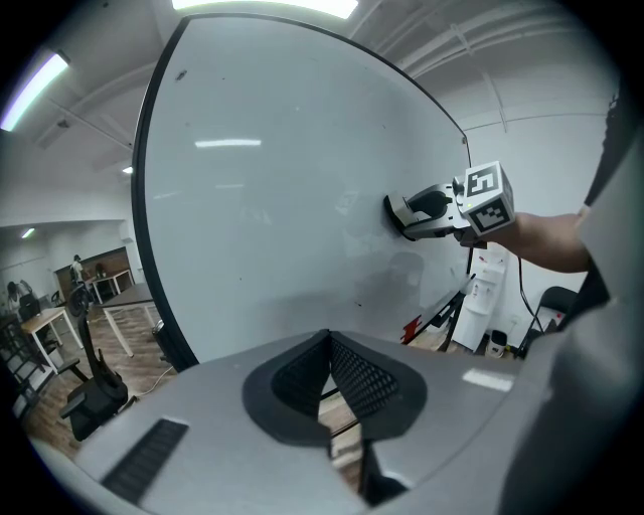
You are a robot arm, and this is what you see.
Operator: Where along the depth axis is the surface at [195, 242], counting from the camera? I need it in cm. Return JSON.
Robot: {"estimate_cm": 16.0}
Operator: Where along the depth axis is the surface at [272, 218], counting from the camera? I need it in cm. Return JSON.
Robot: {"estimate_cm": 20.2}
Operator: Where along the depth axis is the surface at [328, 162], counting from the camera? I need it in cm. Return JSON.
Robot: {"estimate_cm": 22.3}
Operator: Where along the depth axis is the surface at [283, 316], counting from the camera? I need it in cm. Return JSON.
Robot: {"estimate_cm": 23.5}
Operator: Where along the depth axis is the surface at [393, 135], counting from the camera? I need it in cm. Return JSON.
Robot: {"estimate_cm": 27.7}
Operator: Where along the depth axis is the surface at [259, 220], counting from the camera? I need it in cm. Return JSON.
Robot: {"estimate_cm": 19.4}
